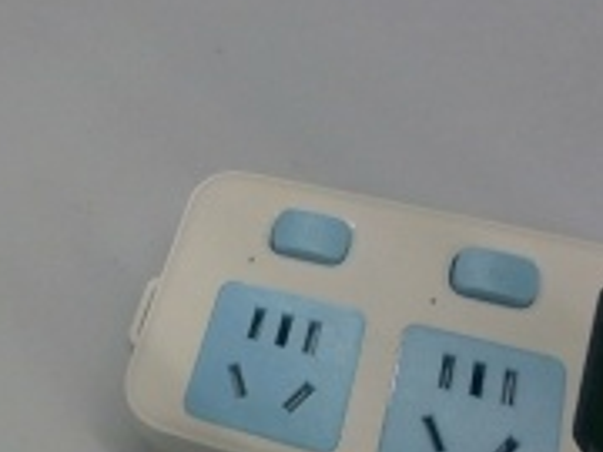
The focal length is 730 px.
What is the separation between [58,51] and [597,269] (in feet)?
0.588

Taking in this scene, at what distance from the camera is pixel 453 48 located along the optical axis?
0.252 m

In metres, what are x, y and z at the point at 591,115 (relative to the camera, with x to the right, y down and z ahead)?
(0.083, -0.032, 0.239)

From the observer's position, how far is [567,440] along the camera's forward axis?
15.8cm

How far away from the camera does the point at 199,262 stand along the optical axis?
0.175 metres

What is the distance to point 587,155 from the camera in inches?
9.12

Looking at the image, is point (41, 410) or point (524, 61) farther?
point (524, 61)

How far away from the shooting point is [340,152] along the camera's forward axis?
0.229 metres

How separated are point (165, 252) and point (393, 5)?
0.120 metres

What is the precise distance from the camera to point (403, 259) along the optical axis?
7.03 inches

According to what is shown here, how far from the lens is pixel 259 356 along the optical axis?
0.164 m

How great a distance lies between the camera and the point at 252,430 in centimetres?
15.5

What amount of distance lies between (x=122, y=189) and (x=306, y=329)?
0.083m

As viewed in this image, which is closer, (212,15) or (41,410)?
(41,410)

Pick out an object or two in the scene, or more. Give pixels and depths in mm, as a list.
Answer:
- power strip [316,353]: 165 mm

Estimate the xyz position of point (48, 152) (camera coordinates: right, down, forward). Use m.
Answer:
(-0.081, -0.024, 0.225)

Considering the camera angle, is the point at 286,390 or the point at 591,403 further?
the point at 286,390

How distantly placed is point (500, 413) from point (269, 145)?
0.107m
